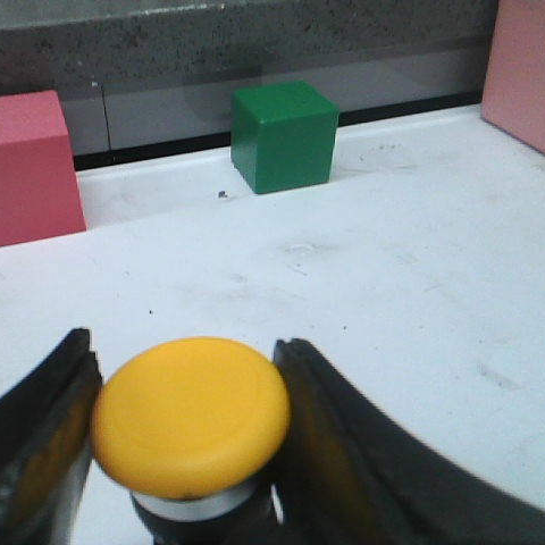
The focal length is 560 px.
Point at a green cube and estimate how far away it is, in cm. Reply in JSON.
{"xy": [283, 122], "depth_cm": 30.8}
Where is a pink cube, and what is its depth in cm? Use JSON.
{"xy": [6, 144], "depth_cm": 26.5}
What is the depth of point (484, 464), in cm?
18.7
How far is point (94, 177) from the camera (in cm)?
35.3
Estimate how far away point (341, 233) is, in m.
0.299
